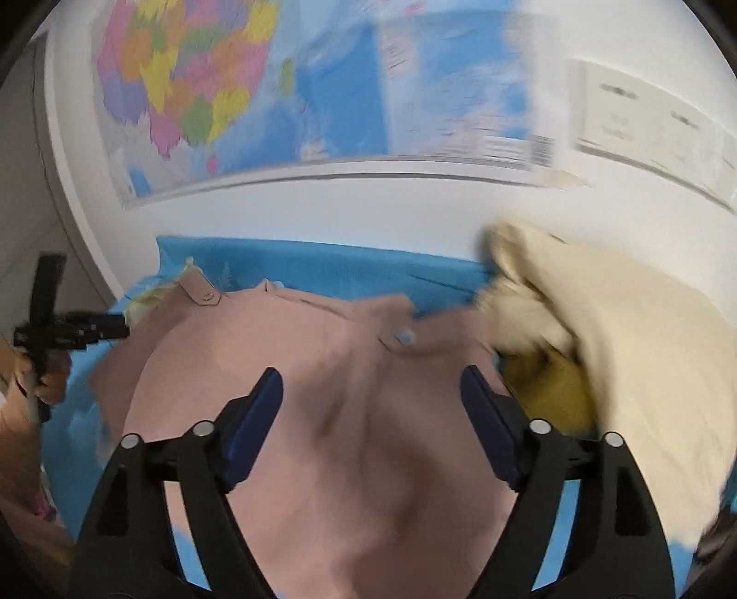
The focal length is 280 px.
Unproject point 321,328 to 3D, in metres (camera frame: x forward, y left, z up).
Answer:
(0.288, 0.045, -0.026)

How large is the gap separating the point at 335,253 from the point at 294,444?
231 mm

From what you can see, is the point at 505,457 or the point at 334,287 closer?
the point at 505,457

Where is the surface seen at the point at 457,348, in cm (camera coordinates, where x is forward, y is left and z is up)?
(21.4, -7.1, -3.5)

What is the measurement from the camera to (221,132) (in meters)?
0.320

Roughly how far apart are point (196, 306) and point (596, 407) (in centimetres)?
44.1

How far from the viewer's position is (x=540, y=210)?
0.750 feet

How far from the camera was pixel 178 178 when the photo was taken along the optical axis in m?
0.411

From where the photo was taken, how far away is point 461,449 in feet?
0.537

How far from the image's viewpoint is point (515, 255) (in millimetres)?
201

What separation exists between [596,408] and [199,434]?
205mm

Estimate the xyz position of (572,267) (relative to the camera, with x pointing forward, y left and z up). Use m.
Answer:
(0.168, -0.150, 0.025)

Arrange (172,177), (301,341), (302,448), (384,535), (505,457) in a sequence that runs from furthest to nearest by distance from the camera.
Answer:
(172,177), (301,341), (302,448), (384,535), (505,457)

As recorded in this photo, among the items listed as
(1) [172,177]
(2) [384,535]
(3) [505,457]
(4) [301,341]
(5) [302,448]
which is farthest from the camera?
(1) [172,177]

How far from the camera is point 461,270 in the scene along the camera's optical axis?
0.300 meters

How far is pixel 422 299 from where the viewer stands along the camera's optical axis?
0.341 meters

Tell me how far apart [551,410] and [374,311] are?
0.588 feet

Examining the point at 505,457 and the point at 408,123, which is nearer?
the point at 505,457

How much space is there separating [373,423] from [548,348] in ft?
0.458

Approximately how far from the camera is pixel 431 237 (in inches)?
11.88

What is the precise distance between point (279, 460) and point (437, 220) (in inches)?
10.65

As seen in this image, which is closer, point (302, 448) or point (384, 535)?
point (384, 535)

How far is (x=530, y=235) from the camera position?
0.625ft
